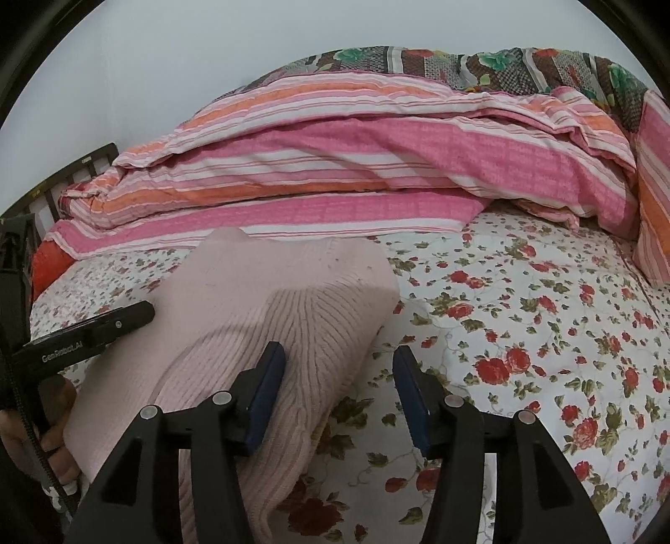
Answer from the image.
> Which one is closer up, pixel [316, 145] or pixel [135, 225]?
pixel [316, 145]
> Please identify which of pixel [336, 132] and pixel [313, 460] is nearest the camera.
pixel [313, 460]
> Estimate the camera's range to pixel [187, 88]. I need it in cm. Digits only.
52.8
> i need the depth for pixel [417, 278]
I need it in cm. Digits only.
22.6
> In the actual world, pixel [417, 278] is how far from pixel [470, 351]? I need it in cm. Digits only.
9.1
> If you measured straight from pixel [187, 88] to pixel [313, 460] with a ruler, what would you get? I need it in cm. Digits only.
94.9
